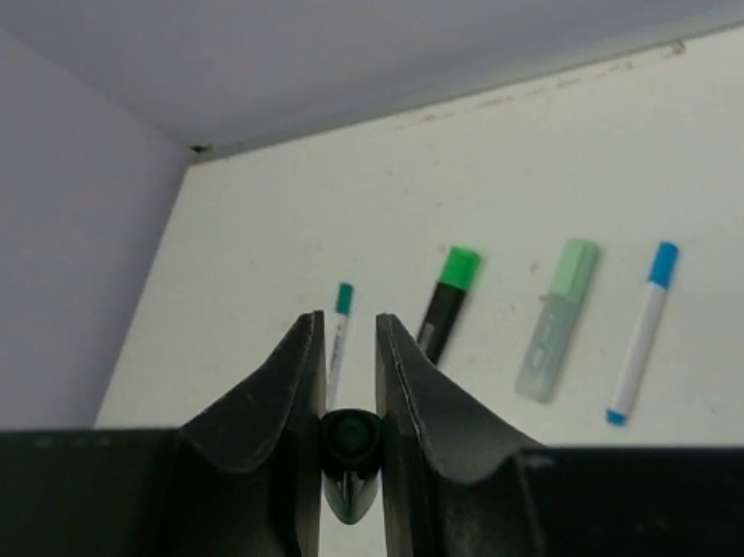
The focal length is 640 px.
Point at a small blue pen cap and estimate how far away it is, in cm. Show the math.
Pixel: (668, 252)
Edges: (658, 283), (670, 242)
Size in pixels = √((670 - 658)² + (283 - 242)²) = 43 px
Actual size ≈ 2.8 cm
Distance from the camera = focal length × actual size / size in pixels = 640 × 2.8 / 43 = 41.7 cm
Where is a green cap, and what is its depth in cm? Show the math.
Pixel: (578, 257)
Edges: (565, 296), (584, 241)
Size in pixels = √((584 - 565)² + (296 - 241)²) = 58 px
Actual size ≈ 4.2 cm
Distance from the camera = focal length × actual size / size in pixels = 640 × 4.2 / 58 = 46.3 cm
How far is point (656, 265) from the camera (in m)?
0.414
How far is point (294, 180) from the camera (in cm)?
72.8
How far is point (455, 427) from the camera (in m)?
0.082
